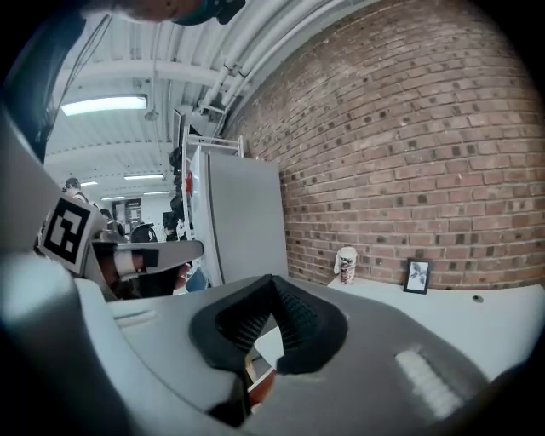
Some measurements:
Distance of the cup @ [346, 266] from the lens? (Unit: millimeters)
526
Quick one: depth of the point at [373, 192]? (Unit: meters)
0.500
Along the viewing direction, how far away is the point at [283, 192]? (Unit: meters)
0.967
